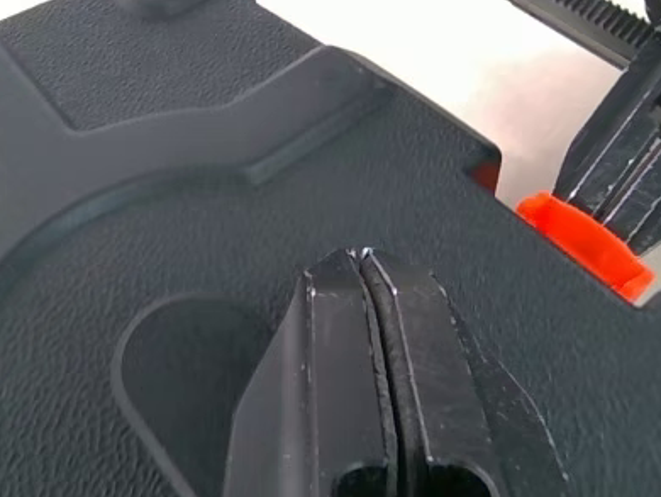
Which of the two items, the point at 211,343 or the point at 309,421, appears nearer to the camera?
the point at 309,421

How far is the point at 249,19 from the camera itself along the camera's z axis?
0.512 ft

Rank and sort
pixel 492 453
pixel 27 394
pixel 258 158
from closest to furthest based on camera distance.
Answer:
pixel 492 453 → pixel 27 394 → pixel 258 158

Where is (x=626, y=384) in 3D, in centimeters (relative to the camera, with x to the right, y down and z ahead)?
(4.6, 2.1, 10.5)

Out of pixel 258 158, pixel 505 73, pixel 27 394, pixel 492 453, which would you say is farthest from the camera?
pixel 505 73

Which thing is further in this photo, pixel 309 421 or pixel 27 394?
pixel 27 394

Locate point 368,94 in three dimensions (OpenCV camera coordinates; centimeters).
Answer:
(0.8, -3.2, 13.8)

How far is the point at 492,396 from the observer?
0.218 ft

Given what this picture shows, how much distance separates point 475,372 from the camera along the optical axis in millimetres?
69

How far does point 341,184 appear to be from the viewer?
0.127 metres

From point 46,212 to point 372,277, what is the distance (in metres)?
0.064

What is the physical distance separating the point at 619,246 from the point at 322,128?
0.063 meters

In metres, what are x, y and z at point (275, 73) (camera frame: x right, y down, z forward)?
(-0.012, -0.037, 0.142)

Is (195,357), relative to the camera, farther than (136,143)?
No

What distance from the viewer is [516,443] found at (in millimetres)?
62

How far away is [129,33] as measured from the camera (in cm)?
15.2

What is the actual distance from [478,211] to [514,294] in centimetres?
1.9

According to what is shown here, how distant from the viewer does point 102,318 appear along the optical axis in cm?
10.8

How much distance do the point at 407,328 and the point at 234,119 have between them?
0.247ft

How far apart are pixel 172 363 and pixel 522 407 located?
5.7 centimetres

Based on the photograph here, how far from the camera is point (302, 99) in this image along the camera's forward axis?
0.136 metres

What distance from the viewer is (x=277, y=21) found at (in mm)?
156

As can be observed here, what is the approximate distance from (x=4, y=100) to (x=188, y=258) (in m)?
0.058
